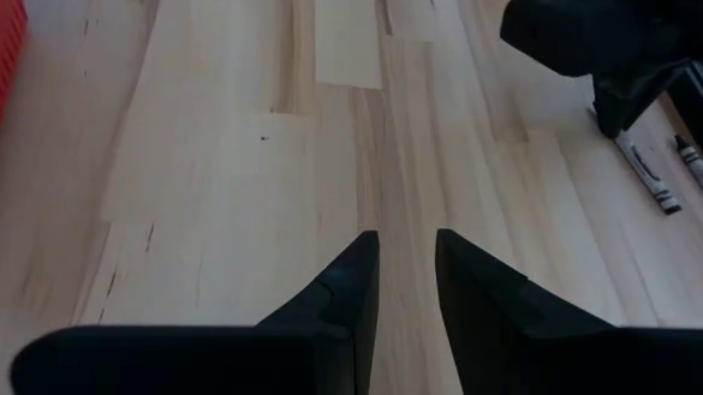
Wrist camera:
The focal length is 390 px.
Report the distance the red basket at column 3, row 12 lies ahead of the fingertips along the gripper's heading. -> It's 90mm.
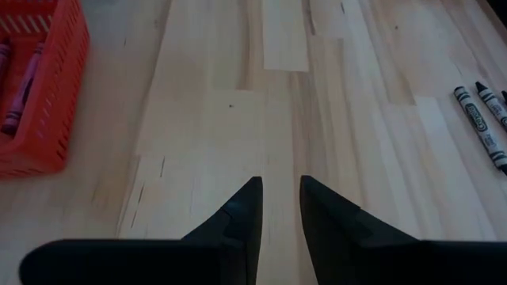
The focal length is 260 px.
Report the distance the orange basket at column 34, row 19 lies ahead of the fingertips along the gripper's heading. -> It's 124mm.
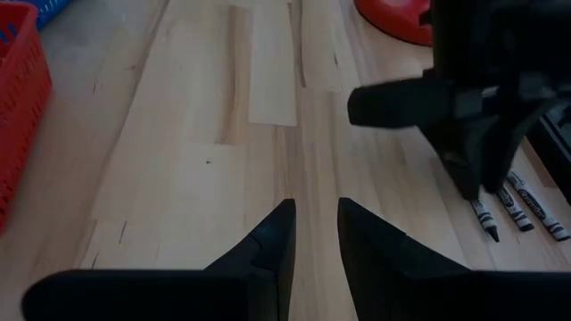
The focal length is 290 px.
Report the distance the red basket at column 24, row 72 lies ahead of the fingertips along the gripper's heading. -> It's 86mm.
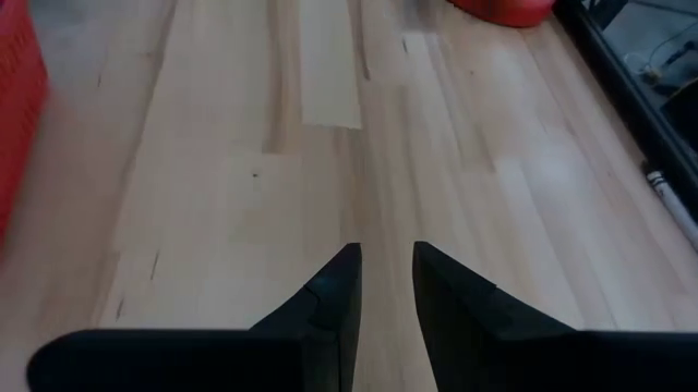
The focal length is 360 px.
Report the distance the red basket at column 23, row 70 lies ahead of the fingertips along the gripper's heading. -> It's 91mm.
